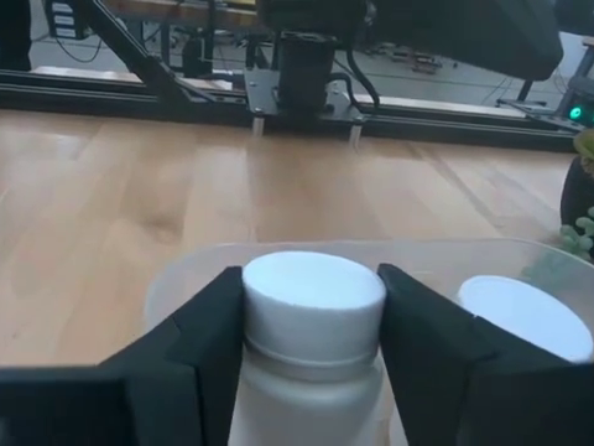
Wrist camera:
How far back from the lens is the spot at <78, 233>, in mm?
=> 237 mm
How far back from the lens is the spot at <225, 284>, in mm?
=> 90 mm
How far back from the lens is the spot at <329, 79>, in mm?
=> 431 mm
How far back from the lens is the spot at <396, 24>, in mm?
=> 193 mm
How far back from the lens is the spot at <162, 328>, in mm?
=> 67 mm
